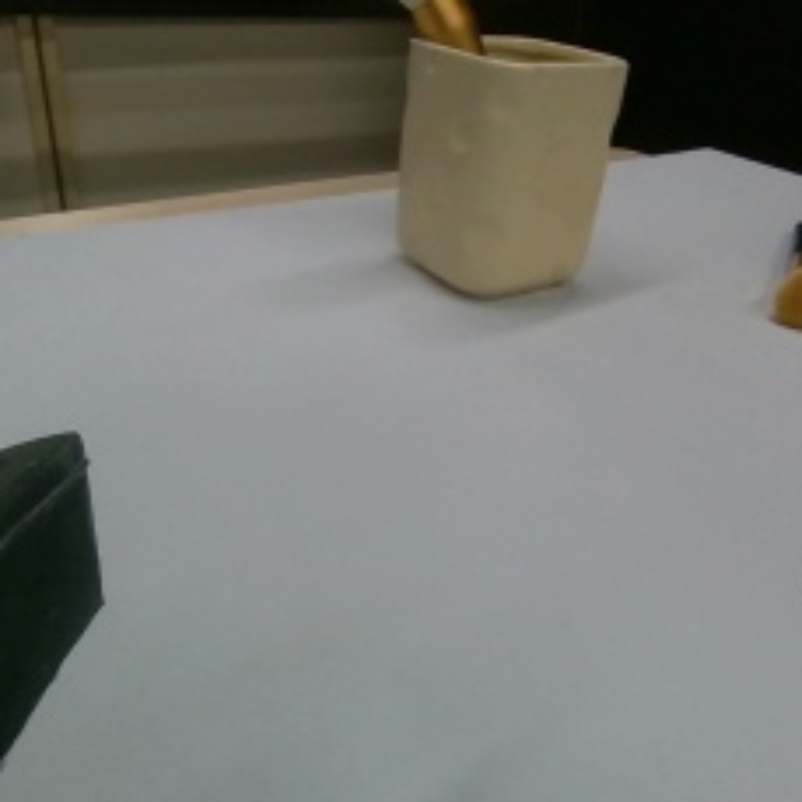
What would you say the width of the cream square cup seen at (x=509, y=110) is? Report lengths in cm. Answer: 9.5 centimeters.
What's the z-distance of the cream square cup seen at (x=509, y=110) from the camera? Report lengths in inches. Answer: 12.6 inches.
